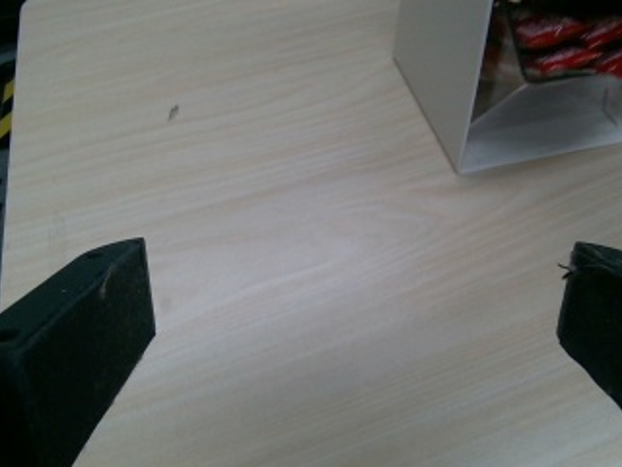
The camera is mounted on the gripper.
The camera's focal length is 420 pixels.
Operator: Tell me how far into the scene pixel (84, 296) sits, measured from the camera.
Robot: Measured from the camera, pixel (84, 296) is 6.9 centimeters away.
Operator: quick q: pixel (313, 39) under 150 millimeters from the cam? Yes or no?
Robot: no
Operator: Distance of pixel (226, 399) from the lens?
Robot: From the lens, pixel (226, 399) is about 19.2 centimeters away.
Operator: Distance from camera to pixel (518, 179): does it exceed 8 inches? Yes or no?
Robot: yes
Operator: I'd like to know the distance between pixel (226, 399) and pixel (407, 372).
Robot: As the crow flies, pixel (226, 399) to pixel (407, 372) is 8.4 centimeters.
